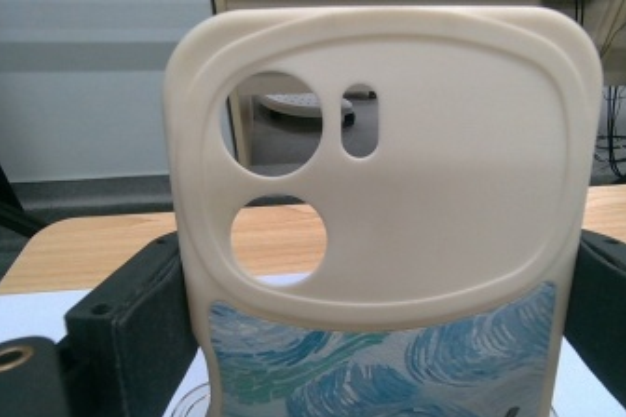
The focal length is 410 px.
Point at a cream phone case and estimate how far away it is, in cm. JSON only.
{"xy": [407, 187], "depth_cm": 7.1}
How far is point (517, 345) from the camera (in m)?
0.081
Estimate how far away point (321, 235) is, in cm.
29.0
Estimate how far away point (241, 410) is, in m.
0.084
